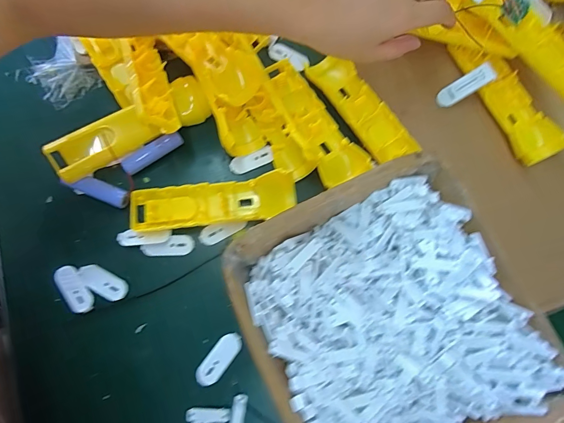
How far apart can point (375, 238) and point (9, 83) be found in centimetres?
43.7

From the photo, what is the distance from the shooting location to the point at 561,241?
356mm

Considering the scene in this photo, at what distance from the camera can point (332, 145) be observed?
375 mm

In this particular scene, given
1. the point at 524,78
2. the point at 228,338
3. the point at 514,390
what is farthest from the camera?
the point at 524,78

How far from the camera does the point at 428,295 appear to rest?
0.288 metres

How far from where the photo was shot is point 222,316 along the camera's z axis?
0.339m

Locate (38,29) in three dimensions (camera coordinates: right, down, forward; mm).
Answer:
(-176, -132, 253)

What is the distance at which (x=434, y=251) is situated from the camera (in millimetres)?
291

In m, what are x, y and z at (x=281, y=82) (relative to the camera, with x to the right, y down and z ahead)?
(-0.001, -0.143, 0.386)

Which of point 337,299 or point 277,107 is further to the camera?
point 277,107

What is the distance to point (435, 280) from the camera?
0.290 metres

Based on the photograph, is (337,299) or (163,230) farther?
(163,230)

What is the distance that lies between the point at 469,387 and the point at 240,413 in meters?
0.195

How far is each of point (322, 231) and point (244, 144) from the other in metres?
0.137

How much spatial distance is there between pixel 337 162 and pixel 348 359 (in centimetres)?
19.2

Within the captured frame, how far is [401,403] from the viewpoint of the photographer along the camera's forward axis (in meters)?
0.293

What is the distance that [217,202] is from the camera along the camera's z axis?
0.358 metres

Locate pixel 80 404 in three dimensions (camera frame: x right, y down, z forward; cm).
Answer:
(-19.6, 18.8, 33.9)

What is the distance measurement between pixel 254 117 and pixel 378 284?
217 millimetres

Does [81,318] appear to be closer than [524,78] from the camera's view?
Yes

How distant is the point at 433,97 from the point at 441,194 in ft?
0.474

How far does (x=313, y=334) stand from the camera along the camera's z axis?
298 millimetres

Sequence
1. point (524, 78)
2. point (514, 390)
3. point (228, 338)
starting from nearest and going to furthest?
1. point (514, 390)
2. point (228, 338)
3. point (524, 78)
